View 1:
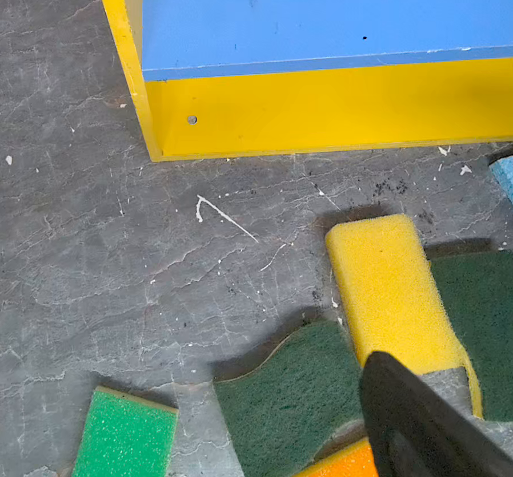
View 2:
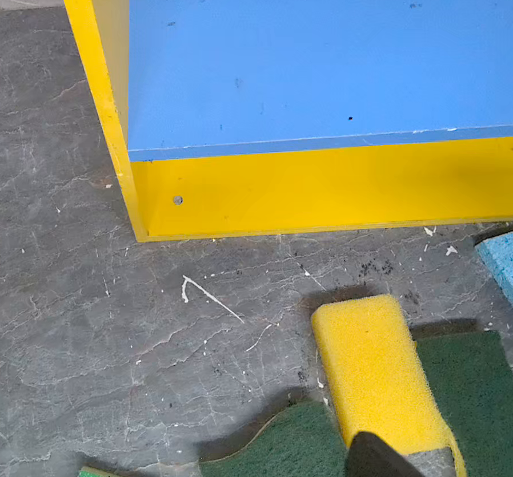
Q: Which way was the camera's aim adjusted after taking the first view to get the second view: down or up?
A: Up.
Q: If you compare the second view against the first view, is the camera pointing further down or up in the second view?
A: Up.
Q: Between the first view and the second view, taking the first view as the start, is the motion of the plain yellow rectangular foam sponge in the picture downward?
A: Yes.
